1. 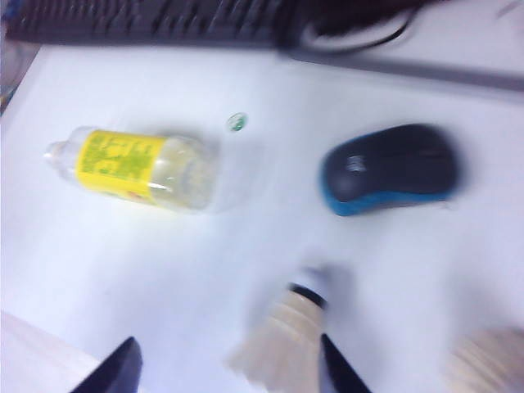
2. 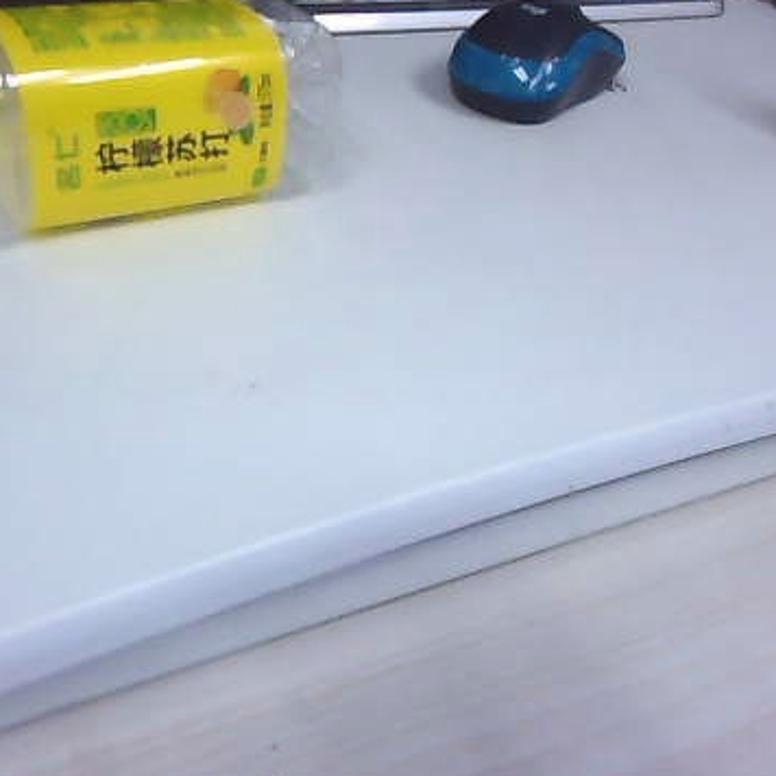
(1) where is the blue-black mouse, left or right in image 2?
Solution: Right
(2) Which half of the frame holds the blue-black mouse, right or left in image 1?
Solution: Right
